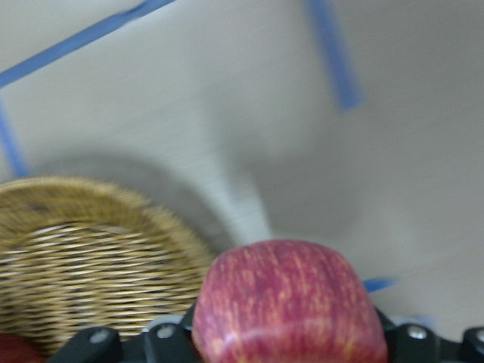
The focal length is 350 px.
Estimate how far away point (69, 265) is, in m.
0.258
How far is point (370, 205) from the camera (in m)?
0.242
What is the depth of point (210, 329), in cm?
10.1
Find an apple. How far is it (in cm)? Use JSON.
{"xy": [280, 300], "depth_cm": 10.1}
